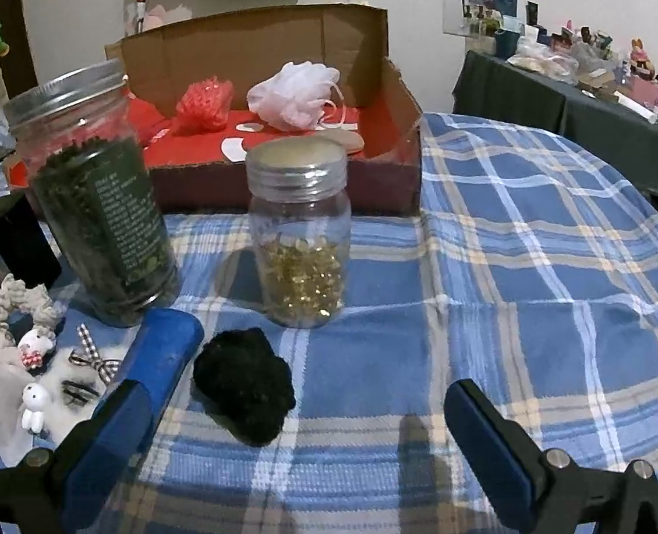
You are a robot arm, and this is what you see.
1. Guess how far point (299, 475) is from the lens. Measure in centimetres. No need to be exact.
Maybe 11 centimetres.
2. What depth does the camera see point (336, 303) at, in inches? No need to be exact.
It's 7 inches away.
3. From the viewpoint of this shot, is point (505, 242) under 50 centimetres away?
yep
